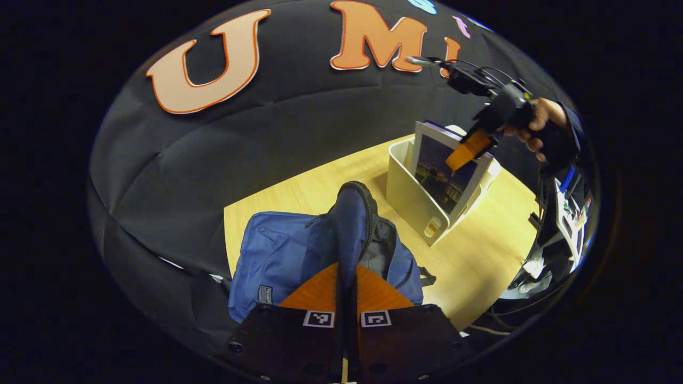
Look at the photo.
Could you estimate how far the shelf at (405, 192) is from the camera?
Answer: I'd estimate 15.8 inches.
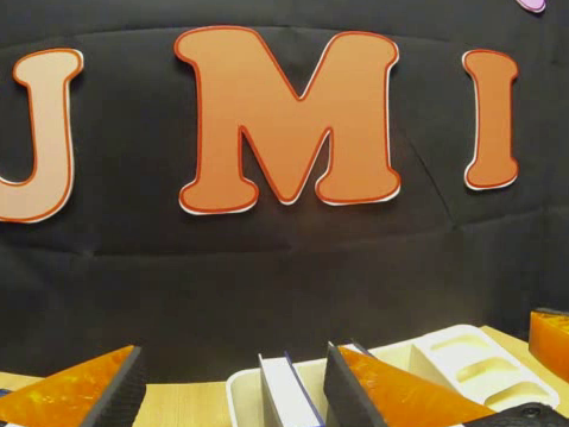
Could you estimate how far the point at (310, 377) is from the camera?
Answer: I'd estimate 17.9 inches.
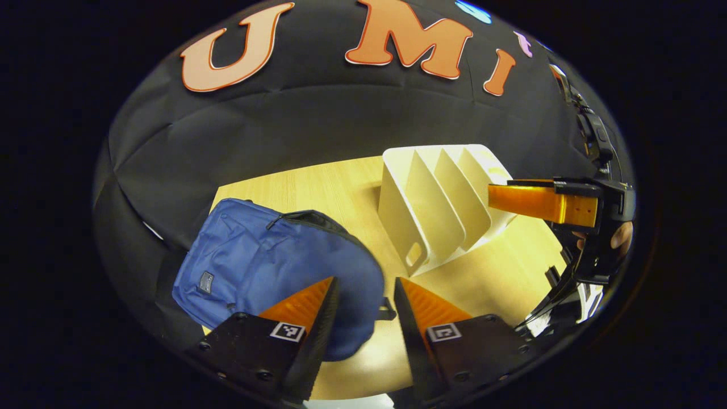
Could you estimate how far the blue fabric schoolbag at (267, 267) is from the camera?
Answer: I'd estimate 10.7 inches.
